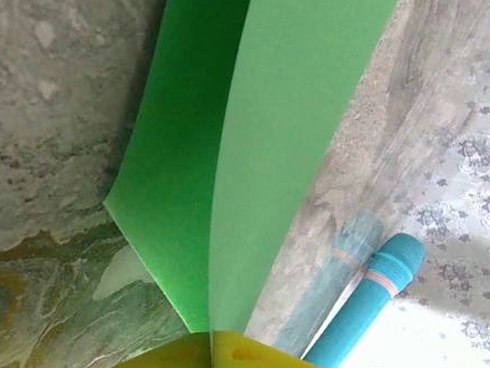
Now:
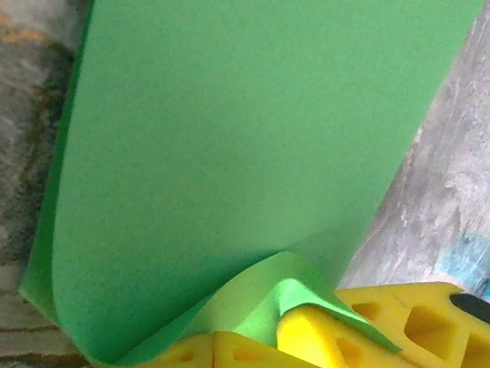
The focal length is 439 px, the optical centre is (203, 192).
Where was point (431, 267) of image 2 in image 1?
[311, 264]
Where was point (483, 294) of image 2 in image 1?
[369, 268]
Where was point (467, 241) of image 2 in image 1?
[346, 234]
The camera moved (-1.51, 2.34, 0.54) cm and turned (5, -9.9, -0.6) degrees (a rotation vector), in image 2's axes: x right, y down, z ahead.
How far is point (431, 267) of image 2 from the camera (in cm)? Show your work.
Match in image 1: (311, 264)
Lens distortion: small
Corrected for the turn = (311, 264) rotated by (-5, 9.9, 0.6) degrees = (398, 311)
Disparity in y = 311 - 267 = 44 px
Pixels from centre = 311 - 192 = 119 px
Depth = (focal length * move down - pixels from centre * move ahead) / disparity = (439 * 2.34 - 119 * 0.54) / 44 = (1027.26 - 64.26) / 44 = 963 / 44 = 21.9 cm
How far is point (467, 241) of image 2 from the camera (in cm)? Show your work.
Match in image 1: (346, 234)
Lens distortion: small
Corrected for the turn = (346, 234) rotated by (-5, 9.9, 0.6) degrees = (438, 280)
Disparity in y = 280 - 241 = 39 px
Pixels from centre = 280 - 192 = 88 px
Depth = (focal length * move down - pixels from centre * move ahead) / disparity = (439 * 2.34 - 88 * 0.54) / 39 = (1027.26 - 47.52) / 39 = 979.74 / 39 = 25.1 cm
